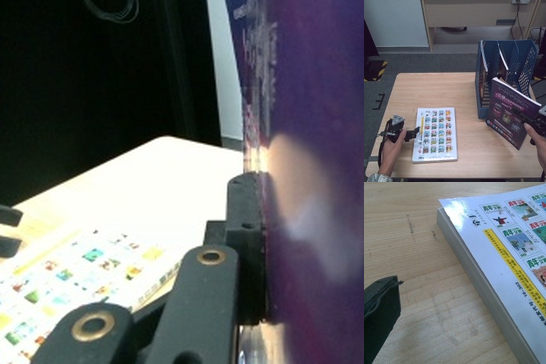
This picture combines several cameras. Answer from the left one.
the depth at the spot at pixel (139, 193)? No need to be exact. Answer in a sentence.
From the lens, the spot at pixel (139, 193) is about 0.6m away.
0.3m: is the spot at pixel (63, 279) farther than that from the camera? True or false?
true
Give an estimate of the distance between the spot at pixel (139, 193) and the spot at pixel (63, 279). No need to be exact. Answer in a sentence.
The vector from the spot at pixel (139, 193) to the spot at pixel (63, 279) has a length of 0.2m.
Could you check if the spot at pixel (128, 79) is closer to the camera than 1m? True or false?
false
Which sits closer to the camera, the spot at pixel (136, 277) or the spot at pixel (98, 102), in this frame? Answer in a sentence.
Between the spot at pixel (136, 277) and the spot at pixel (98, 102), the one more in the foreground is the spot at pixel (136, 277).
